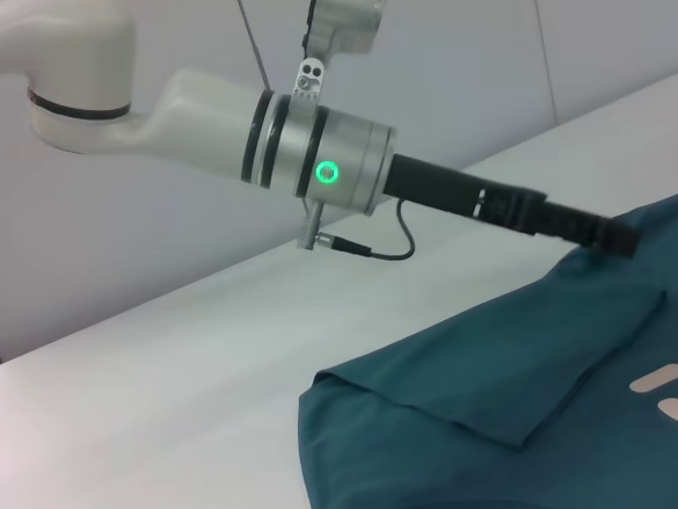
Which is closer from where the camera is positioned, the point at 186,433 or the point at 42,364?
the point at 186,433

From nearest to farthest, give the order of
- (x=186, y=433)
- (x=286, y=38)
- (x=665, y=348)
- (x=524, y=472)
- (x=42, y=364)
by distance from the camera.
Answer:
(x=524, y=472) < (x=665, y=348) < (x=186, y=433) < (x=42, y=364) < (x=286, y=38)

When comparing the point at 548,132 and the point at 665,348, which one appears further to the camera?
the point at 548,132

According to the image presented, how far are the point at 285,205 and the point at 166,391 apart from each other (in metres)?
0.342

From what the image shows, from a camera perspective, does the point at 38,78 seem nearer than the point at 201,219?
Yes

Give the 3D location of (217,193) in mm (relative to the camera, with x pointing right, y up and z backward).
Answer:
(-145, 74, -841)

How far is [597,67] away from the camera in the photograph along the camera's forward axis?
3.292 feet

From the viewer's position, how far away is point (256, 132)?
408 mm

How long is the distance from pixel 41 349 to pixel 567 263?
551mm

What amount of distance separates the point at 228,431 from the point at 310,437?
2.90 inches

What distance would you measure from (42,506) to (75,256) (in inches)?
14.36

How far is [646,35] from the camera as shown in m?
1.023

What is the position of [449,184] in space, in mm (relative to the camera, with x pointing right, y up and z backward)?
(67, 43, -429)

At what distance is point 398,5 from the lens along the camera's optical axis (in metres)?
0.871

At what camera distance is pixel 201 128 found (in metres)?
0.409

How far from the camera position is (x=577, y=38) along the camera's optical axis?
98.1 centimetres

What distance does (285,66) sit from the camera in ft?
2.740

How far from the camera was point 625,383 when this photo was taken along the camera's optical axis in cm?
42.1

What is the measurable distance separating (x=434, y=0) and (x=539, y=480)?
680mm

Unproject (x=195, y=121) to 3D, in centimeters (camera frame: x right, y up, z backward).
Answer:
(-8.3, 7.7, -40.9)

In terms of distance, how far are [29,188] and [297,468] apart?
0.485m

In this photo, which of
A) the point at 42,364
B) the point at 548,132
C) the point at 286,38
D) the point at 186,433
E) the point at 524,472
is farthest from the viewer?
the point at 548,132

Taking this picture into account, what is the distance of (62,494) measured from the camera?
19.59 inches
